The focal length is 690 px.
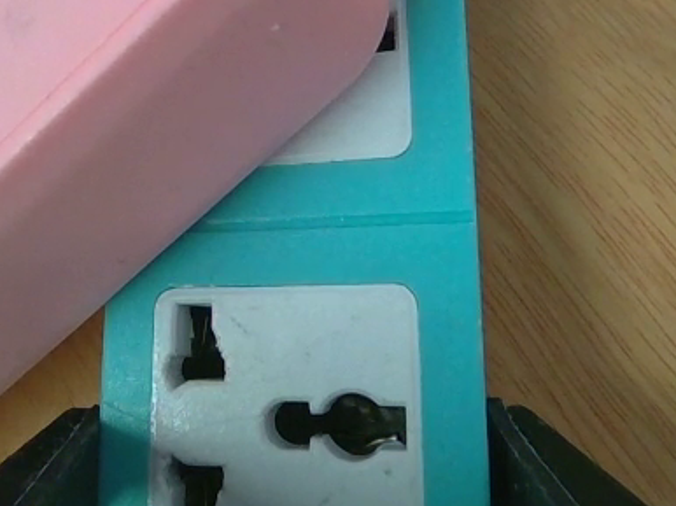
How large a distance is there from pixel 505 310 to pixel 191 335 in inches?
2.06

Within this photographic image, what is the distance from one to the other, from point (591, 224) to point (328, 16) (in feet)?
0.210

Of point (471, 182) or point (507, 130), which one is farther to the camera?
point (507, 130)

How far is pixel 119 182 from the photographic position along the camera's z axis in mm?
69

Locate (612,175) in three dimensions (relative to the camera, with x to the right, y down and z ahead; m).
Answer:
(0.045, -0.013, 0.115)

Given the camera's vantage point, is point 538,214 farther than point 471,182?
Yes

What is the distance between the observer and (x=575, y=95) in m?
0.118

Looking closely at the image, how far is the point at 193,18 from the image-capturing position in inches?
2.34

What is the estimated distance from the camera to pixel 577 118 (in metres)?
0.117

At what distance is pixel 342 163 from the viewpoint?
0.086 metres

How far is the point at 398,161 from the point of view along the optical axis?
0.085m

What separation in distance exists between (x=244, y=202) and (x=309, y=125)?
1.3 centimetres

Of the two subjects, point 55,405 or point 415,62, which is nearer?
point 415,62

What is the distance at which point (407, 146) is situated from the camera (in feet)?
0.280

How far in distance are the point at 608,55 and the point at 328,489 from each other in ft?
0.280

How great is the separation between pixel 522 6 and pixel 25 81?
9.1 cm

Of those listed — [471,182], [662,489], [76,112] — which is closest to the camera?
[76,112]

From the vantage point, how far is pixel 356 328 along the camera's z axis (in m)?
0.083

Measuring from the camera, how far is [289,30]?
6.8 cm

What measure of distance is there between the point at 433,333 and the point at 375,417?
0.47 inches

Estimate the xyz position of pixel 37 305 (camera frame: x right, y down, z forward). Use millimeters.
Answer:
(-34, 6, 77)

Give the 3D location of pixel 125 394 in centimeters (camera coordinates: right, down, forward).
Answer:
(-2.7, 1.8, 8.7)

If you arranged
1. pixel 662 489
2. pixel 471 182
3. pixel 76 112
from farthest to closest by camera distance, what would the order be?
1. pixel 662 489
2. pixel 471 182
3. pixel 76 112
